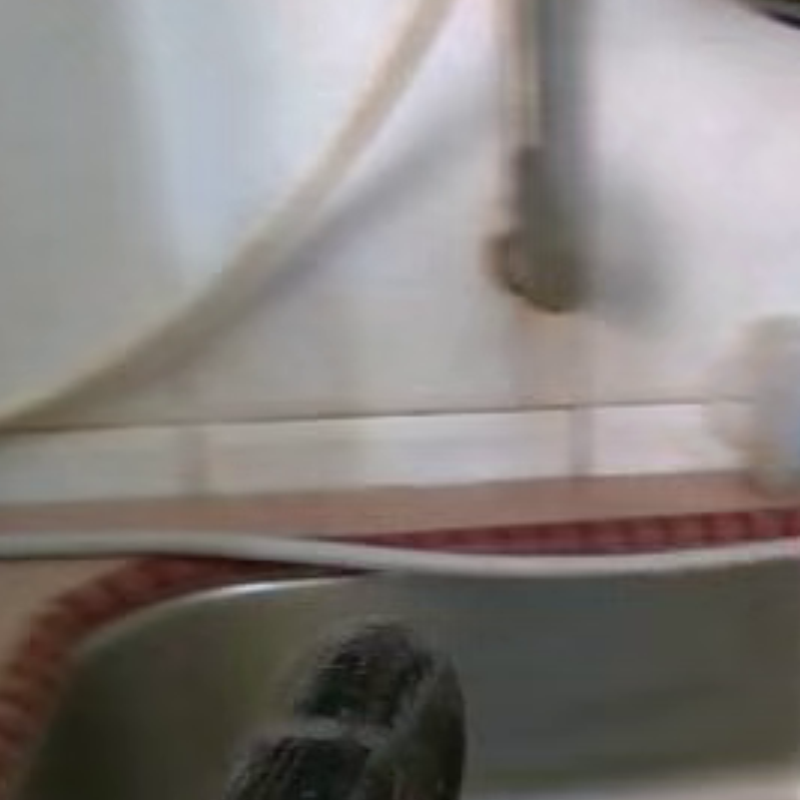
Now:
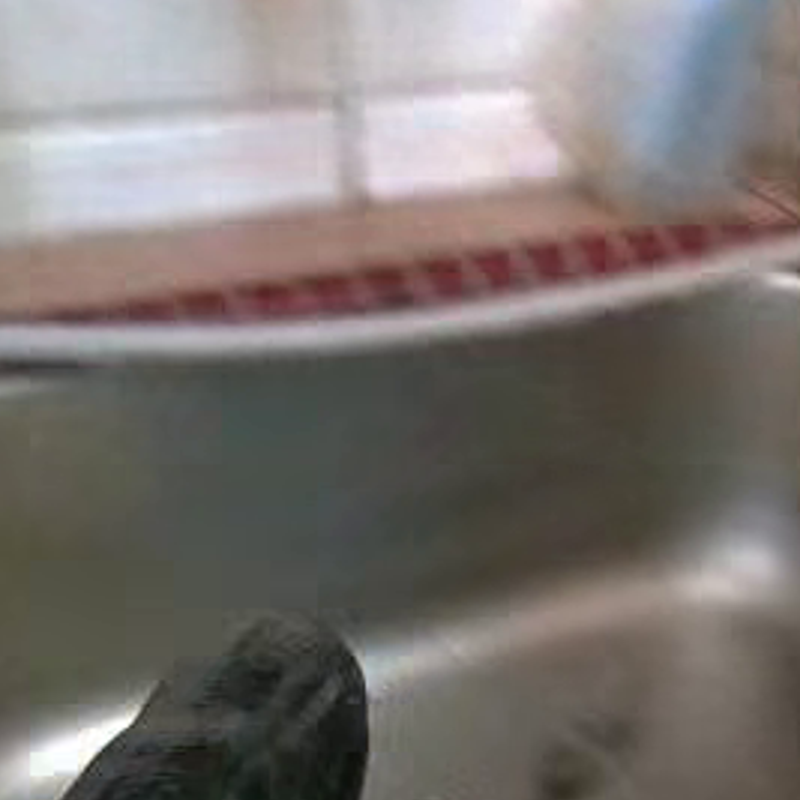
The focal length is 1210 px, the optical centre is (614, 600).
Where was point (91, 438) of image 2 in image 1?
[369, 621]
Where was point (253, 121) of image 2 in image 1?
[516, 420]
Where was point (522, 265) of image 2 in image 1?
[689, 529]
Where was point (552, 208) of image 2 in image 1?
[722, 491]
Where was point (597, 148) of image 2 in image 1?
[761, 451]
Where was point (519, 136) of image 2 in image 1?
[704, 441]
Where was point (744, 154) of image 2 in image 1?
out of view
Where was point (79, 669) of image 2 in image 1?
hidden
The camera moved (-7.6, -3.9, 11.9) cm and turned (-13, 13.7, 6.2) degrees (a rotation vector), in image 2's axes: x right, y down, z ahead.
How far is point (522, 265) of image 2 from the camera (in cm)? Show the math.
Same point in image 1: (689, 529)
Lens distortion: small
With the camera's turn undone = (689, 529) rotated by (13, -13.7, -6.2) degrees = (369, 249)
Parallax in x = 369 − 522 = -153 px
Pixels from centre = 369 − 614 = -245 px
Depth = (focal length × move right − pixels from centre × move ahead) / parallax = (1210 × (-7.6) − (-245) × 11.9) / (-153) = (-9196 − (-2915.5)) / (-153) = -6280.5 / (-153) = 41.0 cm
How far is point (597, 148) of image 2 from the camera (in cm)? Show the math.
Same point in image 1: (761, 451)
Lens distortion: small
With the camera's turn undone = (761, 451) rotated by (13, -13.7, -6.2) degrees = (436, 158)
Parallax in x = 436 − 597 = -161 px
Pixels from centre = 436 − 614 = -178 px
Depth = (focal length × move right − pixels from centre × move ahead) / parallax = (1210 × (-7.6) − (-178) × 11.9) / (-161) = (-9196 − (-2118.2)) / (-161) = -7077.8 / (-161) = 44.0 cm
